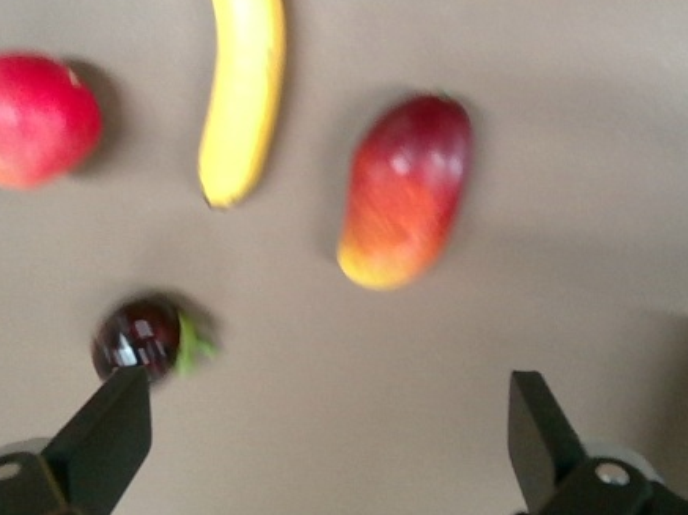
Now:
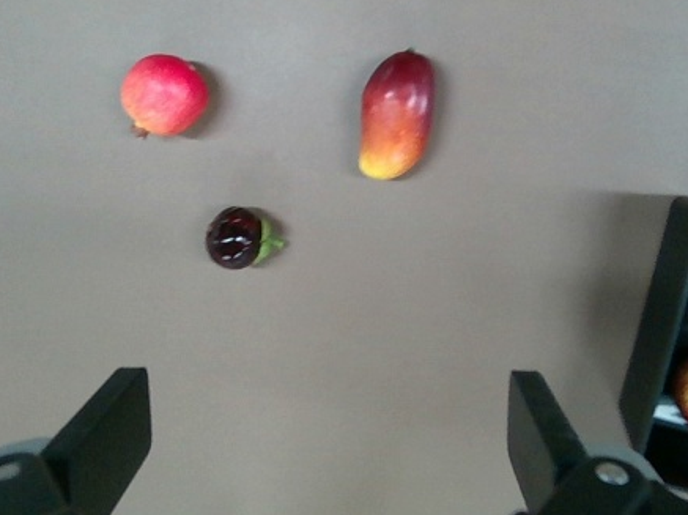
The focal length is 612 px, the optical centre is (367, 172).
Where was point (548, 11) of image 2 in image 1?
[658, 47]
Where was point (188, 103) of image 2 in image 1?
[61, 143]
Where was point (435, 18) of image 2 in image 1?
[478, 35]
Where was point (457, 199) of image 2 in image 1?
[478, 308]
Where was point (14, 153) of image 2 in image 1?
out of view
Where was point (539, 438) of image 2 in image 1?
on the gripper
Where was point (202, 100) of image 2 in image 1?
[85, 137]
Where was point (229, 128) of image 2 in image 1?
[134, 171]
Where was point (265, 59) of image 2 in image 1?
[197, 69]
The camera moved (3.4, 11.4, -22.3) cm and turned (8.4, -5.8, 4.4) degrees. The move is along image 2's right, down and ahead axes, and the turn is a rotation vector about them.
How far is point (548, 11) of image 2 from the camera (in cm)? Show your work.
Same point in image 1: (658, 47)
Lens distortion: small
Corrected for the turn = (658, 47) rotated by (-8.4, 5.8, -4.4) degrees = (723, 109)
Disparity in x = 723 - 548 = 175 px
Pixels from centre = 723 - 367 = 356 px
Depth = (focal length × move right - pixels from centre × move ahead) / disparity = (612 × 3.4 - 356 × (-22.3)) / 175 = (2080.8 - (-7938.8)) / 175 = 10019.6 / 175 = 57.3 cm
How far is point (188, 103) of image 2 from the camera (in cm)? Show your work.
Same point in image 1: (61, 143)
Lens distortion: small
Corrected for the turn = (61, 143) rotated by (-8.4, 5.8, -4.4) degrees = (135, 253)
Disparity in y = 253 - 103 = 150 px
Pixels from centre = 253 - 172 = 81 px
Depth = (focal length × move down - pixels from centre × move ahead) / disparity = (612 × 11.4 - 81 × (-22.3)) / 150 = (6976.8 - (-1806.3)) / 150 = 8783.1 / 150 = 58.6 cm
